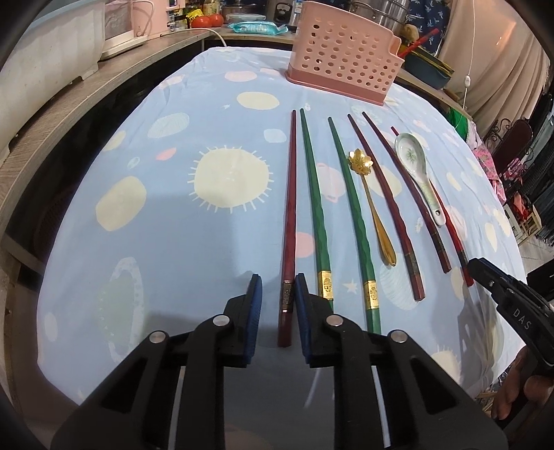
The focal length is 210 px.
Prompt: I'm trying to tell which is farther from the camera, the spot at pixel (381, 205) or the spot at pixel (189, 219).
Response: The spot at pixel (381, 205), by depth.

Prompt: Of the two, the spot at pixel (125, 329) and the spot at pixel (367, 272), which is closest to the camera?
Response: Should be the spot at pixel (125, 329).

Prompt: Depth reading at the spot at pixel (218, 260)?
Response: The spot at pixel (218, 260) sits about 13.0 centimetres away.

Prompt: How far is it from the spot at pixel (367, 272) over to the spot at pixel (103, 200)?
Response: About 21.8 centimetres.

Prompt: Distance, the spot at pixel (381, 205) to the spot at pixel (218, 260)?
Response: My estimate is 14.5 centimetres.

